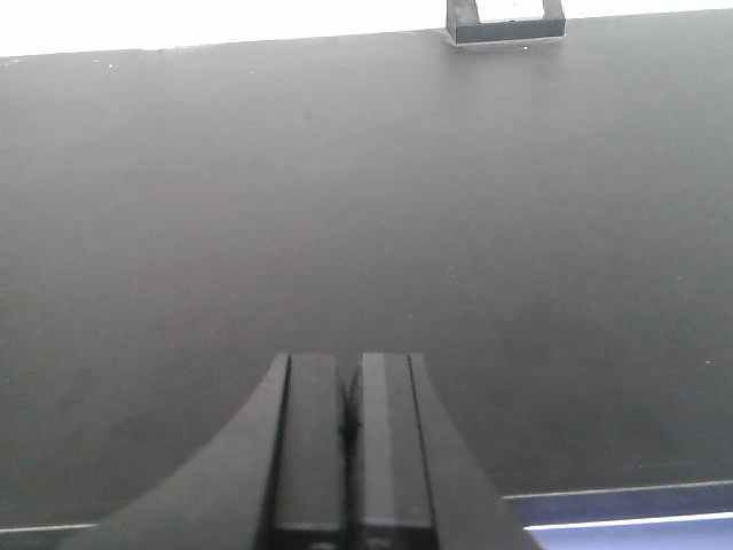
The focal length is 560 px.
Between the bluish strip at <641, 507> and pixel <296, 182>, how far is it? 33.9 cm
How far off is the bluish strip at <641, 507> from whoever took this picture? 26.9 cm
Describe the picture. A gripper's dark jaws point over a mostly bare dark grey surface, with a bright white area beyond its far edge and a black-framed object at the top.
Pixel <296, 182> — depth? 48.8 cm
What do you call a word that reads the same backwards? A palindrome
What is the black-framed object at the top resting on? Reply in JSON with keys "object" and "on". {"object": "black-framed object", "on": "dark grey surface"}
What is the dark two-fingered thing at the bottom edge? It is the gripper, with its two jaws nearly closed together.
